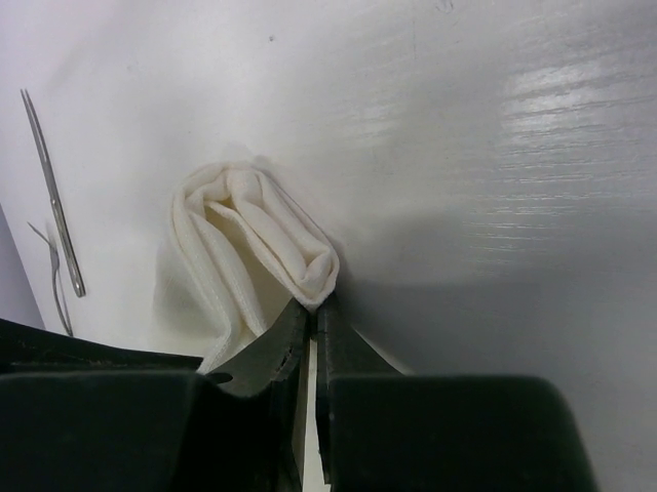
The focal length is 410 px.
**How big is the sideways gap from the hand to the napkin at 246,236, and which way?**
24 millimeters to the left

